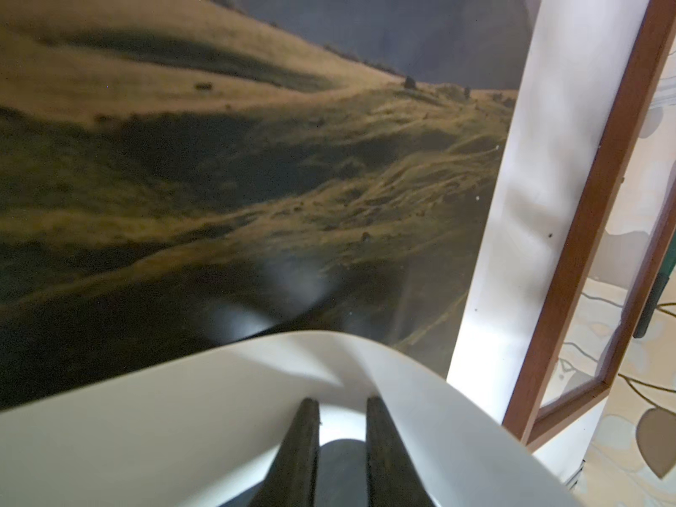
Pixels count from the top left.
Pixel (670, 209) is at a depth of 36.9 cm.
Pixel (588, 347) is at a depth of 31.6 cm.
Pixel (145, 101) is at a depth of 5.4 cm.
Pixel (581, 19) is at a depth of 13.6 cm.
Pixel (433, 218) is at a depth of 10.9 cm.
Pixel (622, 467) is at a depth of 53.5 cm.
